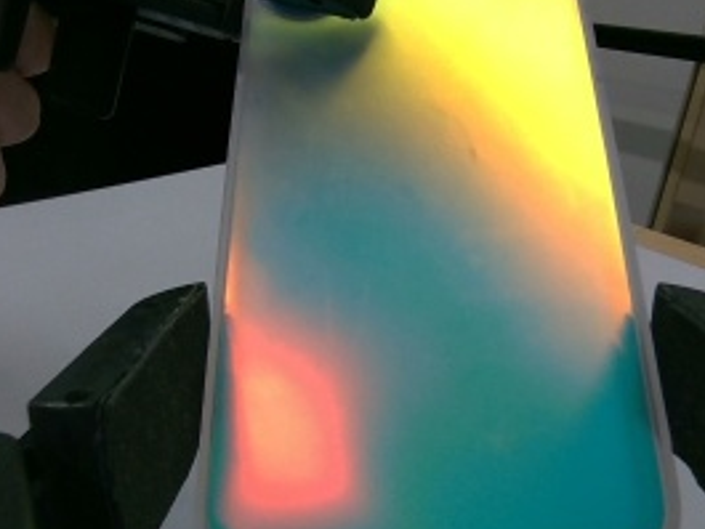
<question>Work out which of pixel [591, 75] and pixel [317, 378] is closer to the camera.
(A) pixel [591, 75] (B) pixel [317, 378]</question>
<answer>B</answer>
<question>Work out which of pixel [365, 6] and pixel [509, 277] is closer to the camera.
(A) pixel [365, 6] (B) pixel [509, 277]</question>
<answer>B</answer>
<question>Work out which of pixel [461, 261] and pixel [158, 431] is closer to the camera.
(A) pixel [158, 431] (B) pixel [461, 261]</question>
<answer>A</answer>
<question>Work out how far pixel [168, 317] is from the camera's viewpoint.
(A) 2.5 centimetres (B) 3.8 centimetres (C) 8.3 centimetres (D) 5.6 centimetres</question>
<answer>C</answer>
